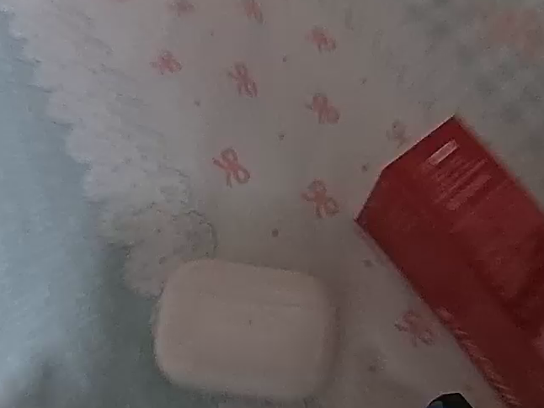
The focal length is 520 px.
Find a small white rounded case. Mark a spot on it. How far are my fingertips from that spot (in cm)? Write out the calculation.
Where the fingertips would meet: pixel (203, 390), depth ≈ 13.1 cm
Small white rounded case: pixel (246, 333), depth ≈ 17.3 cm
Forward = object depth − fingertip depth = 17.3 − 13.1 = 4.2 cm
Right of the fingertips ≈ 1.4 cm
Down from the fingertips ≈ -0.8 cm
Straight-line distance = √(forward² + right² + down²) = √(4.2² + 1.4² + (-0.8)²) = 4.5 cm
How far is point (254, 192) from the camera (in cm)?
19.6
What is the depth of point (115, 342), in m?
0.174
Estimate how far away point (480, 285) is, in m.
0.146
